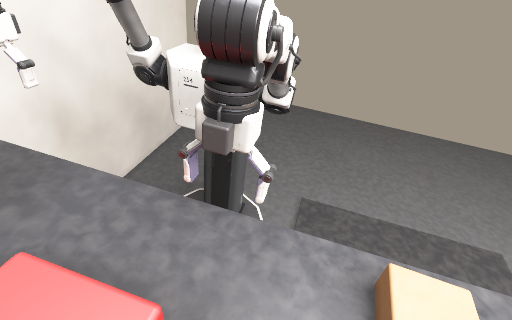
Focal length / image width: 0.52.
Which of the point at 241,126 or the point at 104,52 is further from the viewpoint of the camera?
the point at 104,52

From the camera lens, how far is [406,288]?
533mm

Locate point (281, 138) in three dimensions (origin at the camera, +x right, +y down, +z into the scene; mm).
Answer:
(267, -225, 2835)

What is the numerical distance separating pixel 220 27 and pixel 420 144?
11.218ft

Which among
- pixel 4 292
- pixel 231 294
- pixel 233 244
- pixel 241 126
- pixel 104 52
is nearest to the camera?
pixel 241 126

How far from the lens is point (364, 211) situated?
2088 millimetres

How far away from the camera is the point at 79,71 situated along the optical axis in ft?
4.854

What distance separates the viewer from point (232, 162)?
133.6 centimetres

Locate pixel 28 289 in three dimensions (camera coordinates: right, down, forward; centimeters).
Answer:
(-34.7, 19.8, 41.4)

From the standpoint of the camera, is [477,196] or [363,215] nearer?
[363,215]

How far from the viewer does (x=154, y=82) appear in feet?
3.314

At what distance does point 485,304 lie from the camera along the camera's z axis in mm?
623

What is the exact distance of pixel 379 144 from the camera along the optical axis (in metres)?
2.973

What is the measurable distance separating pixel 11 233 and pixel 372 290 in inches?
33.24

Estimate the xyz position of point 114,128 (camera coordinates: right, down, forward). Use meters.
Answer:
(-0.969, -0.216, 1.856)

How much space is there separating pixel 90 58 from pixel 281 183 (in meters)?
1.552

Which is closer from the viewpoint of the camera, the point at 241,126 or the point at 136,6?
the point at 241,126

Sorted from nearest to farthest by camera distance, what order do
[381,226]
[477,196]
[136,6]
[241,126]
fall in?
1. [241,126]
2. [136,6]
3. [381,226]
4. [477,196]

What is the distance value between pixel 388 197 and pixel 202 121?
2293 mm

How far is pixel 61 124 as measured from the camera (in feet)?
4.782

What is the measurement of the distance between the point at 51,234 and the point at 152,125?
1756 millimetres

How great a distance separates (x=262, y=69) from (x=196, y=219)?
1.744 feet

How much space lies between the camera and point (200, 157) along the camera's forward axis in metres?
2.406
